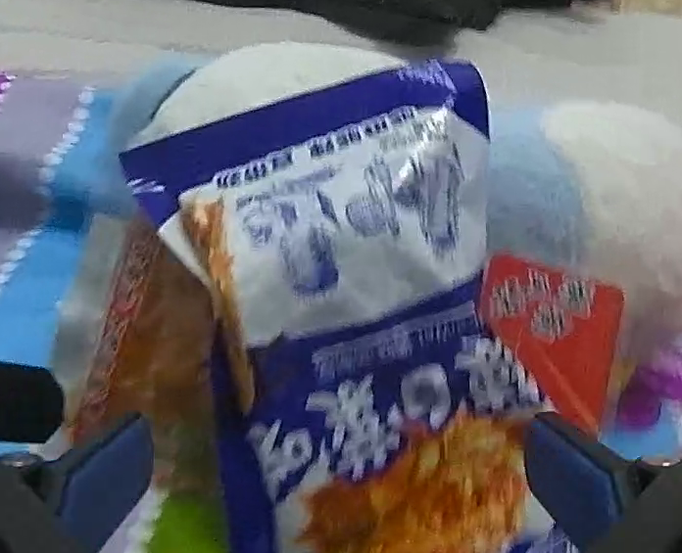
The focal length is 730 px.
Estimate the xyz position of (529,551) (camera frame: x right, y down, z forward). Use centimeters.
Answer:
(5.2, 7.6, 18.5)

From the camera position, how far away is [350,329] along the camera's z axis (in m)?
0.198

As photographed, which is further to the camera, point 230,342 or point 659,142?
point 659,142

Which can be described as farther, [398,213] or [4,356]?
[4,356]

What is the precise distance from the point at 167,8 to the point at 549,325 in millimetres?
396

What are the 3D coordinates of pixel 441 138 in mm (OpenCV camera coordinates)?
(30, -41, 211)

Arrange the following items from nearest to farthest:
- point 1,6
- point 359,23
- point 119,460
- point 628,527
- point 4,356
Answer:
point 628,527, point 119,460, point 4,356, point 1,6, point 359,23

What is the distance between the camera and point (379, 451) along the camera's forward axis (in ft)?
0.654

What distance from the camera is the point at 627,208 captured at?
0.788ft

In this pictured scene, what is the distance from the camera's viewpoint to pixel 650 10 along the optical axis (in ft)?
2.933

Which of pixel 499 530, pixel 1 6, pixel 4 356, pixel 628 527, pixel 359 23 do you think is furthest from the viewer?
pixel 359 23

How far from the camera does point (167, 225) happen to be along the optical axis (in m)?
0.214

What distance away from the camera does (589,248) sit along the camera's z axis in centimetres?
23.6

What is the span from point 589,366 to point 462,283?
5.3 cm

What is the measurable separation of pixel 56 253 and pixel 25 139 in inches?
2.43

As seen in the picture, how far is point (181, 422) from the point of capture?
8.43 inches

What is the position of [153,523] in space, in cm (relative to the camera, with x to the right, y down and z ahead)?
(-5.5, 7.3, 20.2)

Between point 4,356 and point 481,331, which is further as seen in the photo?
point 4,356

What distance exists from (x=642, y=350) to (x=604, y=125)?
3.39 inches

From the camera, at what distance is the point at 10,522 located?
0.242 feet

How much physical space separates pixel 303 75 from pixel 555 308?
0.395ft

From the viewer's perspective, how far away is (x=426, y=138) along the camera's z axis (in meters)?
0.209

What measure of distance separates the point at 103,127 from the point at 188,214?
0.522 feet
